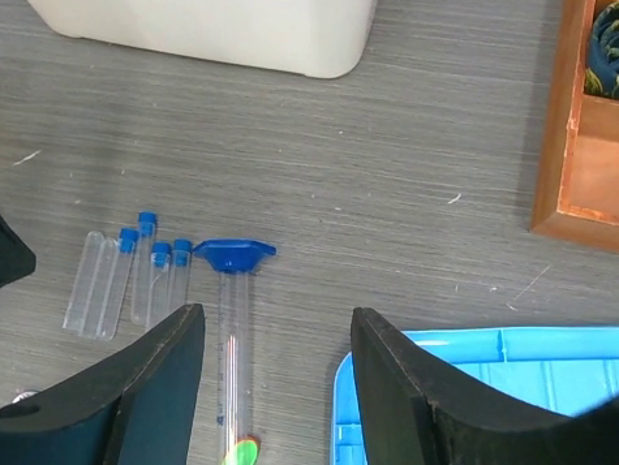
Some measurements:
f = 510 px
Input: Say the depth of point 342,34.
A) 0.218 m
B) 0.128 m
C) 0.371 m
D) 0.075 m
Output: C
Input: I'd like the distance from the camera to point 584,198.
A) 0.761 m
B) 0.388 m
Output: B
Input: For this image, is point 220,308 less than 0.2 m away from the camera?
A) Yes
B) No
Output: B
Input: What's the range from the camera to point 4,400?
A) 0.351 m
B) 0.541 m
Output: A
